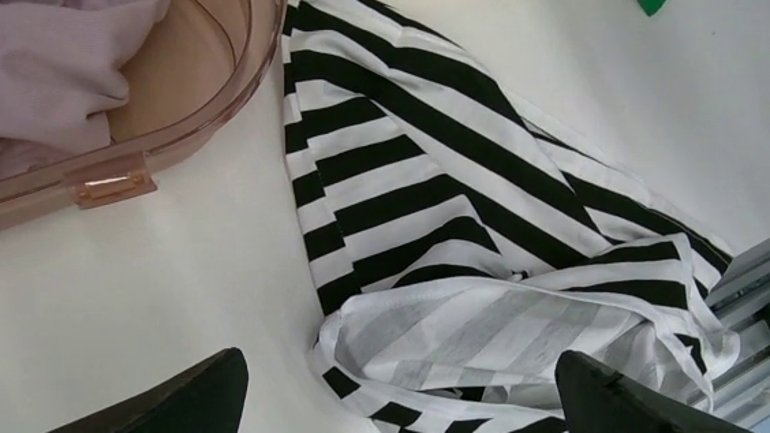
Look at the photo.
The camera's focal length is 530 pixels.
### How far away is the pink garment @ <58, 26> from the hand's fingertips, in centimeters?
roughly 30.2 cm

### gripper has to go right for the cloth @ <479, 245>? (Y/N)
Y

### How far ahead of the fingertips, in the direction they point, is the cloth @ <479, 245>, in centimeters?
roughly 18.7 cm

